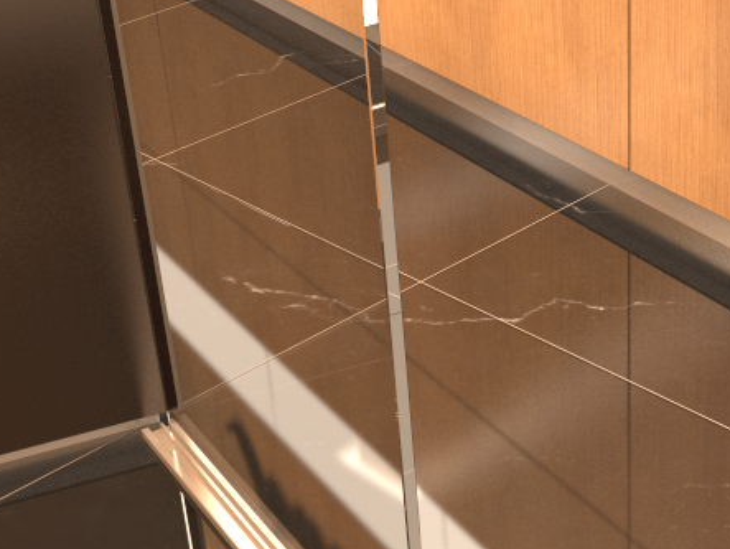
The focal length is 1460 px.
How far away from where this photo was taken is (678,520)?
2379mm

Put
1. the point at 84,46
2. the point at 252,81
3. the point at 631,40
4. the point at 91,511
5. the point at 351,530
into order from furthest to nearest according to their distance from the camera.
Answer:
1. the point at 631,40
2. the point at 91,511
3. the point at 84,46
4. the point at 351,530
5. the point at 252,81

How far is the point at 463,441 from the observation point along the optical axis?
103 inches

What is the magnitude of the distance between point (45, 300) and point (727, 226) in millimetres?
1469

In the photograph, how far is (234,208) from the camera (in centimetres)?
202

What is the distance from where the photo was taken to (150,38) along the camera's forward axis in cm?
211

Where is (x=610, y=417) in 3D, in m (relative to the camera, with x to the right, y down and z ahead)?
(0.44, 0.26, 2.64)

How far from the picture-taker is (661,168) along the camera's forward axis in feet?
10.4

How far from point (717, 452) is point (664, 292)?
21.5 inches

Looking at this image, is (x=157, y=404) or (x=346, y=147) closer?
(x=346, y=147)

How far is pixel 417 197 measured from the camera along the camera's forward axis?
3.47 meters

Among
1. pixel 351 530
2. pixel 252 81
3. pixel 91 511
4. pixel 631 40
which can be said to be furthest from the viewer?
pixel 631 40

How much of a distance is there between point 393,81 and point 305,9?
2.52 meters

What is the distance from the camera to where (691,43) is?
9.68 ft

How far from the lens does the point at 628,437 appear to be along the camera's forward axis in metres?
2.58

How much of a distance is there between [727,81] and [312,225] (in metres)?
1.38

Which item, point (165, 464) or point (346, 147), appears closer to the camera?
point (346, 147)

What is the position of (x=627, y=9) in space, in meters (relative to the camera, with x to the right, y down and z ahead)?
(0.55, -0.56, 3.09)

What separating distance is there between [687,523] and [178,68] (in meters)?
1.09

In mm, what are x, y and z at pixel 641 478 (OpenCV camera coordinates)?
(463, 342, 2479)

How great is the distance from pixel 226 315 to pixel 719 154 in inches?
49.4

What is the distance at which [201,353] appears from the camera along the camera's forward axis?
2.37 m

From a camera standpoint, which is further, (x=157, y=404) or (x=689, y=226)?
(x=689, y=226)
